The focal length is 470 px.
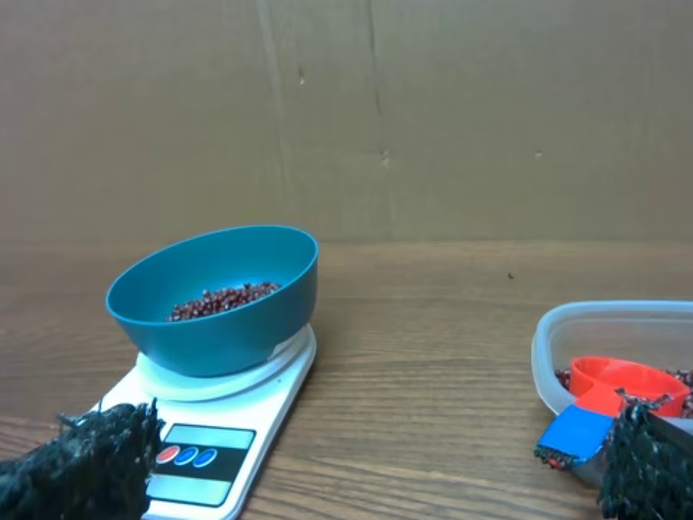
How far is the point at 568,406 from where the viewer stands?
0.224m

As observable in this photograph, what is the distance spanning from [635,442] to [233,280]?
1.406ft

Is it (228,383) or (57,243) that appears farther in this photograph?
(57,243)

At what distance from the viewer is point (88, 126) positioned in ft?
2.378

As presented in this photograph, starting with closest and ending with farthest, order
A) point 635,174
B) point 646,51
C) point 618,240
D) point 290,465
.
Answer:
point 290,465
point 646,51
point 635,174
point 618,240

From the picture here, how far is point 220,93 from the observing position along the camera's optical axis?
2.092 feet

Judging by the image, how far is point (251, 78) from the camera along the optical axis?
24.21 inches

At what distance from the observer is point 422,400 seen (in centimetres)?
35.9

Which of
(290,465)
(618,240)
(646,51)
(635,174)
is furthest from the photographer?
(618,240)

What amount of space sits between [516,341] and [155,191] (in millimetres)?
581

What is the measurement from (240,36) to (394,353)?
441 mm

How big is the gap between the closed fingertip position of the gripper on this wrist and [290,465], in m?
0.257

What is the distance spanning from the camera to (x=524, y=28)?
0.492 meters

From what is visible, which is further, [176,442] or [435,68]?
[435,68]

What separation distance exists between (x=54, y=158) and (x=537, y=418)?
792 mm

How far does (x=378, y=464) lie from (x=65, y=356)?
362 mm

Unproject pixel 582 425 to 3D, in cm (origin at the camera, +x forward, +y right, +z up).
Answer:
(20.7, 10.9, -7.6)

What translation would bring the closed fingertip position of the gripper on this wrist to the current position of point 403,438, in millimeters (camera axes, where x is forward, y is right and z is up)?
(233, 33, -91)

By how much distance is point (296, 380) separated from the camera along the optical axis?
374 mm

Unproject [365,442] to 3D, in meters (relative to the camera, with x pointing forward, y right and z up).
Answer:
(0.331, 0.015, -0.129)

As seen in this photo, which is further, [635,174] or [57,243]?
[57,243]

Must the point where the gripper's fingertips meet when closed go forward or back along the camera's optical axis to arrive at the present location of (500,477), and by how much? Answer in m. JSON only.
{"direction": "forward", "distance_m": 0.192}

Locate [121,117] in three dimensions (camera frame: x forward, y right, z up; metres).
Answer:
(0.701, -0.321, 0.205)

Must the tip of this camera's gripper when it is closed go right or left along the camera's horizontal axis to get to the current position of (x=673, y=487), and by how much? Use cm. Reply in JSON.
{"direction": "right", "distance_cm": 4.6}

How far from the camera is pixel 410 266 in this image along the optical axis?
0.569m

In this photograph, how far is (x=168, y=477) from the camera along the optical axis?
310 mm

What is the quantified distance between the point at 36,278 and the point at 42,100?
264mm
